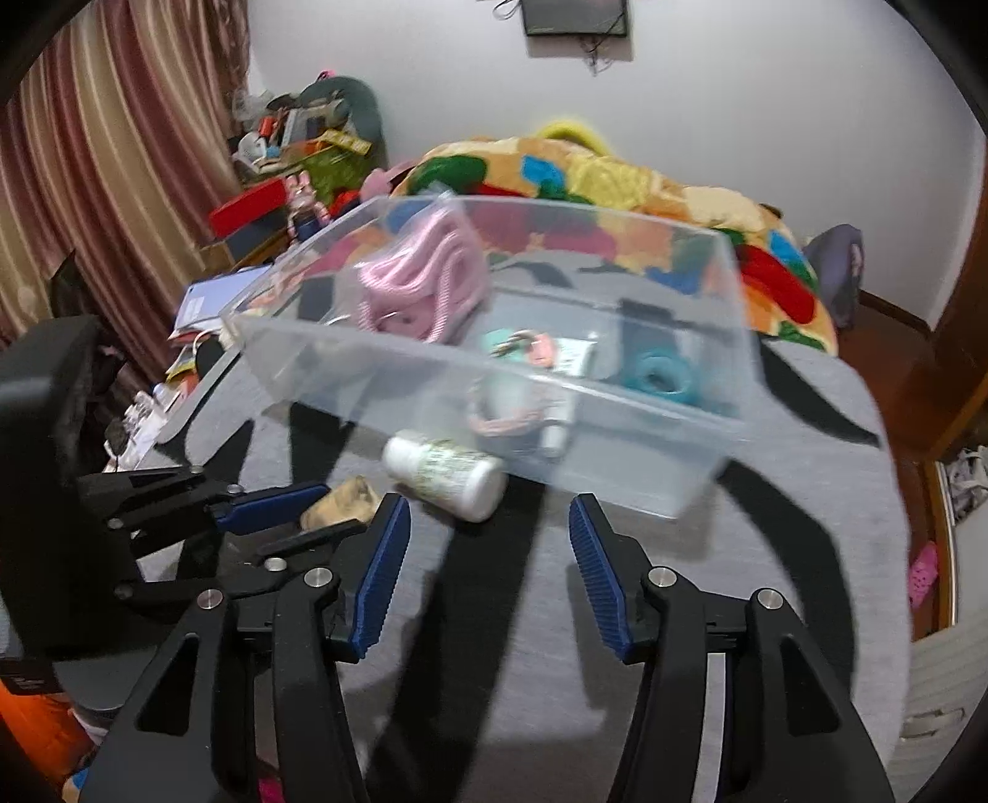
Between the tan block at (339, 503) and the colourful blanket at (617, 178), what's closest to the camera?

the tan block

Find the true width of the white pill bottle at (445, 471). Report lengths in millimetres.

around 28 mm

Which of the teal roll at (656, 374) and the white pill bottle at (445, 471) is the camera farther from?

the teal roll

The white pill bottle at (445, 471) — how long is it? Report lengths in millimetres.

around 55 mm

